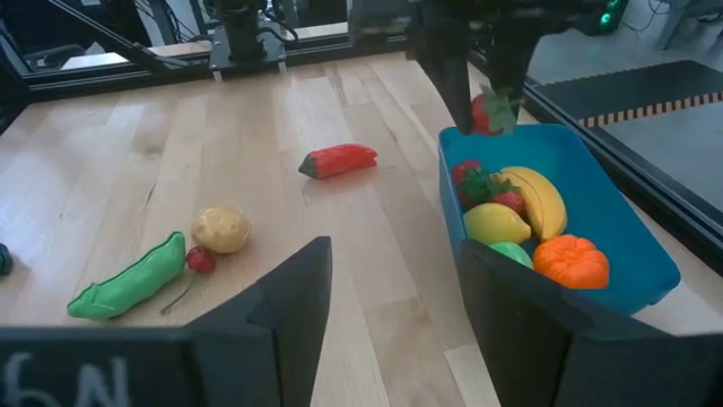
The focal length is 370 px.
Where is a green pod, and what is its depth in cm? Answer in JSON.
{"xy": [109, 297], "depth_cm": 27.6}
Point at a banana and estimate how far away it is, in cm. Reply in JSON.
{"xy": [546, 210], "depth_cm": 31.7}
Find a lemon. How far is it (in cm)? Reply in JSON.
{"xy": [495, 225], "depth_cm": 29.6}
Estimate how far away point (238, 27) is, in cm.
58.3
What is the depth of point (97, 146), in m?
0.480
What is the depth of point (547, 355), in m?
0.063
